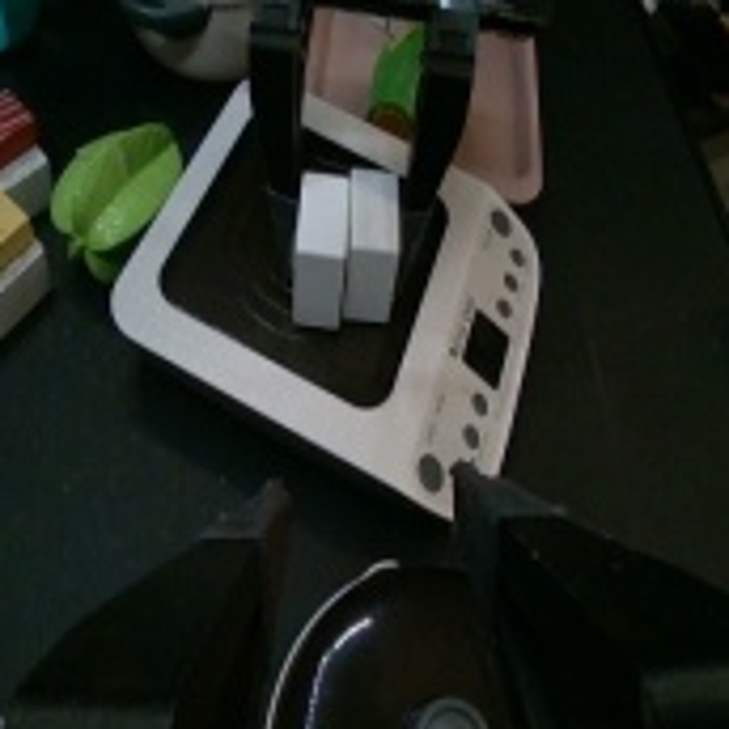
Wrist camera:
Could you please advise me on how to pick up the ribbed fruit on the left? Please grip it gently so its ridges don't bruise.
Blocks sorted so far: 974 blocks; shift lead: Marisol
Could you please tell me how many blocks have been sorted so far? 974 blocks
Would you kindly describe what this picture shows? A dark gripper is at two white blocks over a white-framed cooktop on a dark surface, with a green ribbed fruit, some colored blocks and a pink tray nearby.
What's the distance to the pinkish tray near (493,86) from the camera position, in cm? 43.6
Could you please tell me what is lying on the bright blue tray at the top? The tray is pink, with something green on it.
